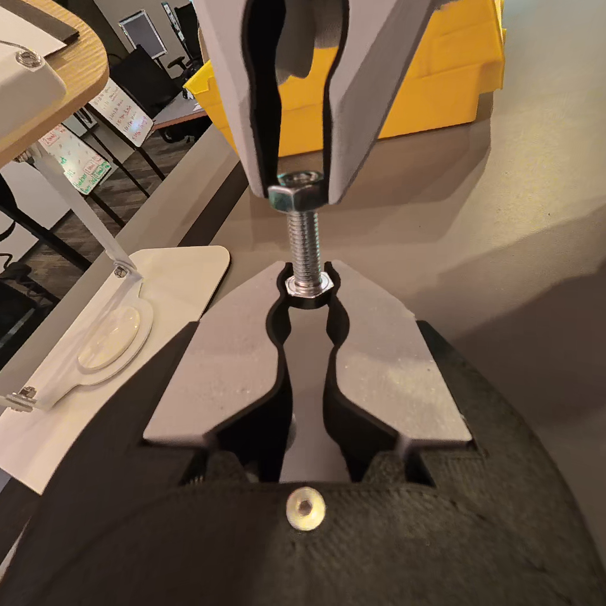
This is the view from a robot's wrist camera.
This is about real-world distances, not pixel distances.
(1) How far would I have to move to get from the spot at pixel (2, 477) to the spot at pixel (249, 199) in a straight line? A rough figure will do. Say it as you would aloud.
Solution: thirty-two centimetres
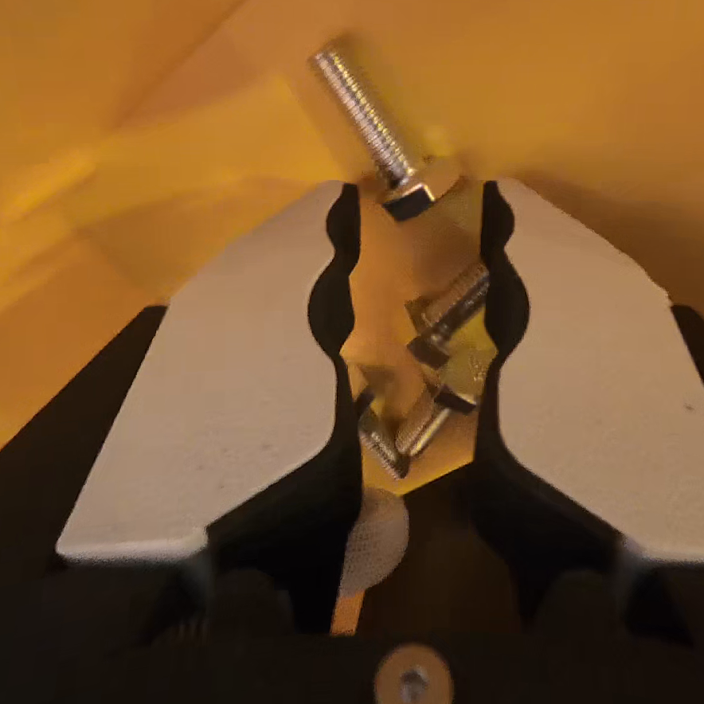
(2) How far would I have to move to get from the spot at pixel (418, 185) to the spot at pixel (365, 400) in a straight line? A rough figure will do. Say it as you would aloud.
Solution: six centimetres
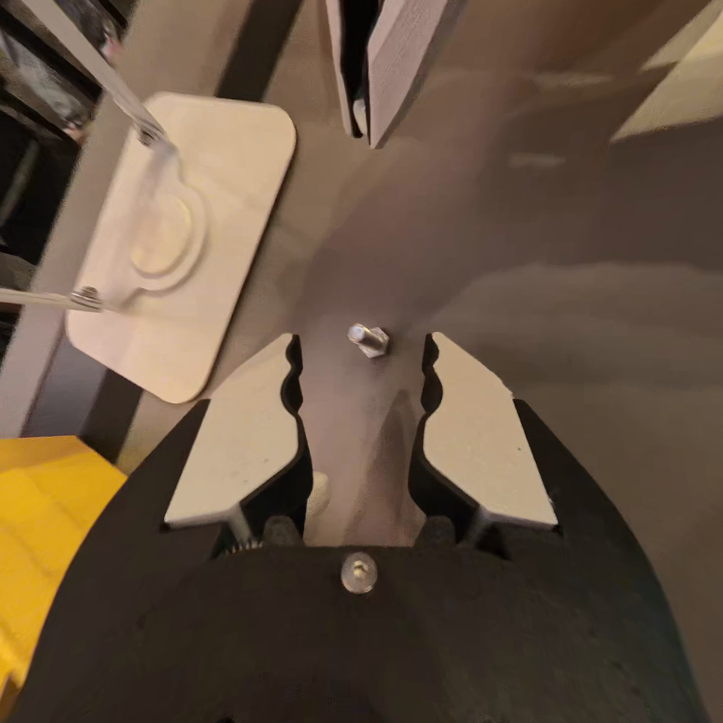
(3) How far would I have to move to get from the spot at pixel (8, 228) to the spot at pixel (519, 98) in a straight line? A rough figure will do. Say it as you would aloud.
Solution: two hundred four centimetres
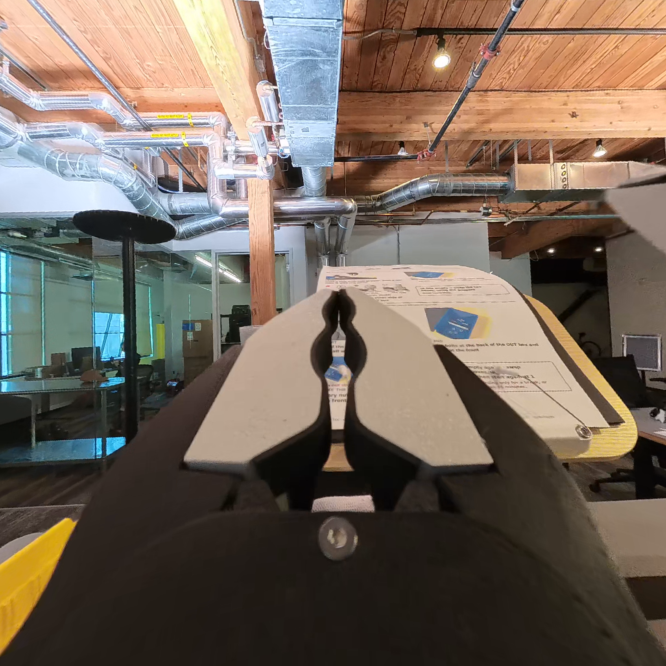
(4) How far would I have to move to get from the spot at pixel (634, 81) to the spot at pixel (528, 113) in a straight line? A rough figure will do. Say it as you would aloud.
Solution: ninety-three centimetres
